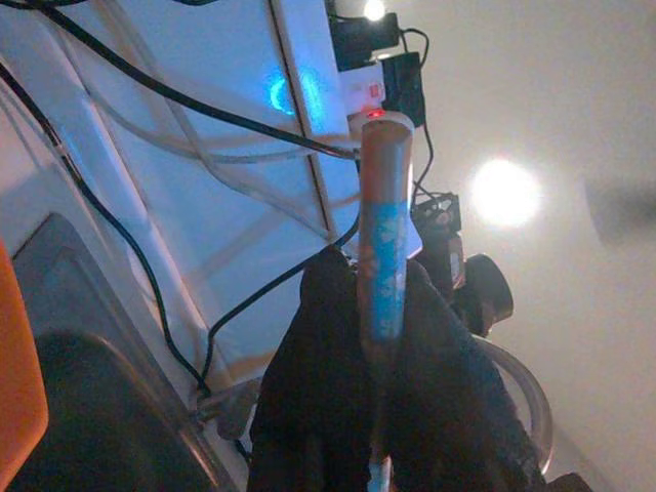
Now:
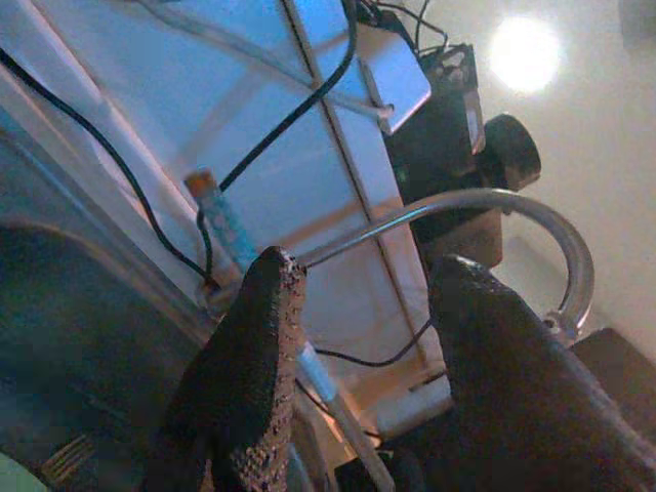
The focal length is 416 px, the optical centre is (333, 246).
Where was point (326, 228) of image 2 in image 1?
hidden
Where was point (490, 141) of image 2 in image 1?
[469, 278]
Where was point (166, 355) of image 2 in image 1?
[149, 457]
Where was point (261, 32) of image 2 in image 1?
[290, 183]
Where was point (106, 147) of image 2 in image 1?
[140, 257]
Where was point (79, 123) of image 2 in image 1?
[124, 237]
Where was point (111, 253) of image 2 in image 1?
[127, 356]
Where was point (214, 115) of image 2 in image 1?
[237, 240]
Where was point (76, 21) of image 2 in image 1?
[144, 159]
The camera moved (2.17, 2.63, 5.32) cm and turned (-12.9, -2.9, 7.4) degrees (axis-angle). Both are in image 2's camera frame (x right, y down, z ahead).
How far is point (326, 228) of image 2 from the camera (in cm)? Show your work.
Same point in image 1: hidden, so can't triangulate
Depth ≈ 46.6 cm
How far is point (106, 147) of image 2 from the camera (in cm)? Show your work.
Same point in image 1: (140, 257)
Lens distortion: small
Without the rotation = (140, 257) rotated by (12.9, 2.9, -7.4) degrees = (160, 187)
Shift in x = 160 - 106 = 54 px
Pixels from centre = 160 - 333 = -173 px
Depth = (focal length * move right - pixels from centre * move ahead) / shift = (416 * 2.17 - (-173) * 5.32) / 54 = (902.72 - (-920.36)) / 54 = 1823.08 / 54 = 33.8 cm
